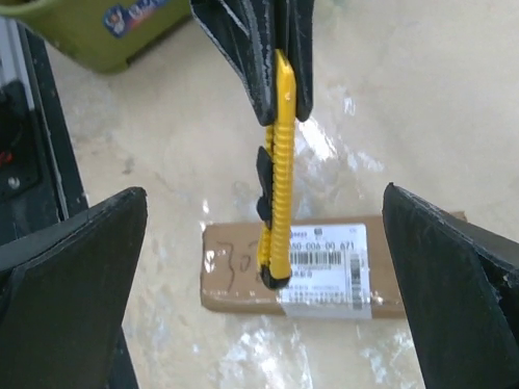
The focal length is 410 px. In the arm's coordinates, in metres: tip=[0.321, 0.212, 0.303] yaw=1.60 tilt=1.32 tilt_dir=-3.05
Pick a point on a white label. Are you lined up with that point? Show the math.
White label: pixel (328, 287)
Spot straight below the gripper: (287, 225)
Error right in the picture ≈ -0.001 m
Error up in the picture ≈ -0.009 m
Picture right, in the arm's axes = (cos(yaw), sin(yaw)) = (cos(1.60), sin(1.60)) = (-0.029, 1.000)
Picture up, in the arm's axes = (-sin(yaw), cos(yaw)) = (-1.000, -0.029)
Move = error right * picture right + error up * picture up = -0.001 * (-0.029, 1.000) + (-0.009) * (-1.000, -0.029) = (0.009, -0.001) m
Goal = tip + move = (0.321, 0.212) + (0.009, -0.001) = (0.330, 0.211) m
Distance to move = sqrt(0.009^2 + (-0.001)^2) = 0.009 m
Lined up (within 0.02 m)? 0.009 < 0.02, so yes
